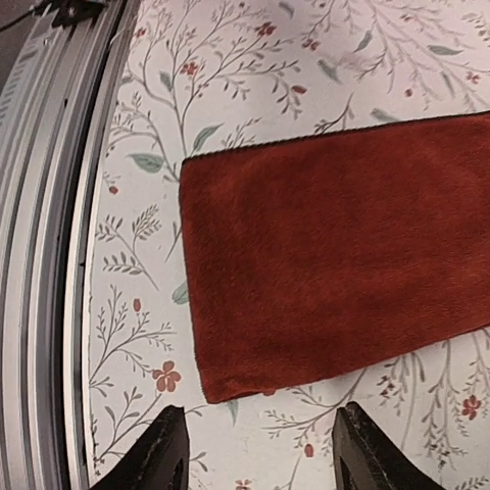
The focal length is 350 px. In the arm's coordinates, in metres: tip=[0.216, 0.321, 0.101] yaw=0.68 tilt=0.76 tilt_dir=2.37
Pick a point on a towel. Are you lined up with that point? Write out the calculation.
Towel: pixel (346, 250)
Where the gripper would land if lowered vertically: (278, 390)
Gap right in the picture ≈ 0.041 m
Gap up in the picture ≈ 0.075 m
Picture right, in the arm's axes = (cos(yaw), sin(yaw)) = (cos(0.68), sin(0.68)) = (0.778, 0.629)
Picture up, in the arm's axes = (-sin(yaw), cos(yaw)) = (-0.629, 0.778)
Move = gap right × picture right + gap up × picture up = 0.041 × (0.778, 0.629) + 0.075 × (-0.629, 0.778) = (-0.015, 0.084) m
Target = tip + move = (0.216, 0.321) + (-0.015, 0.084) = (0.201, 0.405) m
Length of the move = √((-0.015)² + 0.084²) = 0.085 m
Lined up (within 0.02 m)? 0.085 ≥ 0.02, so no
